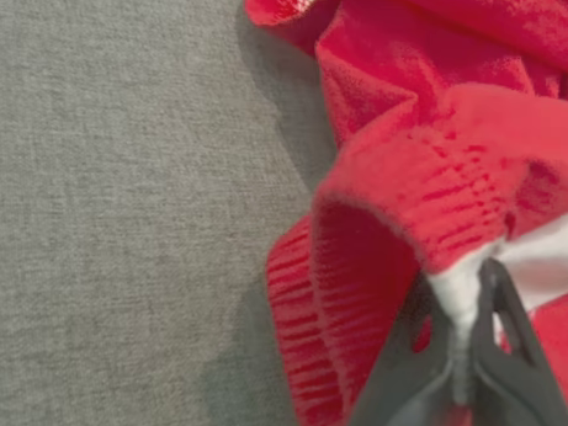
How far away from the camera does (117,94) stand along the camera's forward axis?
17.9 cm

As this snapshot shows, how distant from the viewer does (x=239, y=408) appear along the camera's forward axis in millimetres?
144

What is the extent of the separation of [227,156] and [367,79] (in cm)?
4.6

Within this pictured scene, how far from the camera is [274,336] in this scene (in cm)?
15.6

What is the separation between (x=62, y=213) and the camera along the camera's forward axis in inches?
6.07

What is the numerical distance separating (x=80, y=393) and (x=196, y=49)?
0.110 m

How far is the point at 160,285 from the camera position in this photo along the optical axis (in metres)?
0.153

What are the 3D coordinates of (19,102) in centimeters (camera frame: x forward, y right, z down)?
(16.6, -6.2, -2.6)

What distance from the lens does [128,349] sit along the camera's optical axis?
14.3cm

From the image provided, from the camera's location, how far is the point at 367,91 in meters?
0.166

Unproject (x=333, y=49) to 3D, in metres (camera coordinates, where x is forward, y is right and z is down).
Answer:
(0.178, 0.015, -0.047)

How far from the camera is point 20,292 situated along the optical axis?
0.141 m

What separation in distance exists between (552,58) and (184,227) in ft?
0.366

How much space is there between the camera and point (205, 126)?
18.4cm

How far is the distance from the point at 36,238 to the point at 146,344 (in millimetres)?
33

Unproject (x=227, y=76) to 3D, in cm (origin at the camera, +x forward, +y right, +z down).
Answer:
(19.9, -1.6, -4.2)
